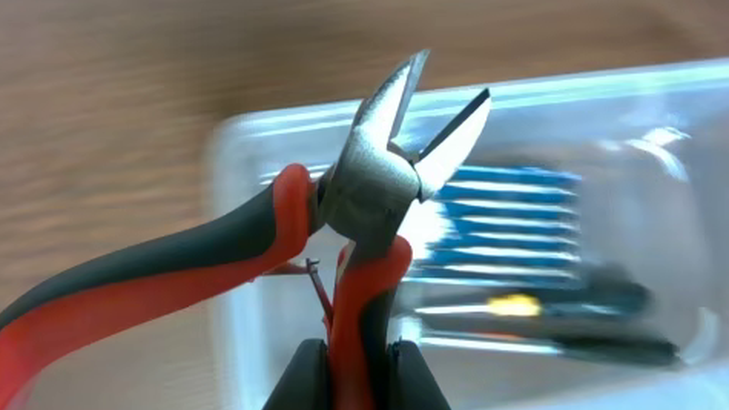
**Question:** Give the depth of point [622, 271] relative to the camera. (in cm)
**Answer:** 32.6 cm

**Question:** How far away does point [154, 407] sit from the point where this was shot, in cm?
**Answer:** 27.9 cm

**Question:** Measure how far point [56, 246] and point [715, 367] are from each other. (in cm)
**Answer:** 41.7 cm

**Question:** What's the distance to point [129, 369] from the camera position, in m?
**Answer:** 0.280 m

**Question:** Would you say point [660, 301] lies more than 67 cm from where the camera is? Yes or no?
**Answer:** No

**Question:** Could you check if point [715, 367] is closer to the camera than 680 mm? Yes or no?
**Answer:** Yes

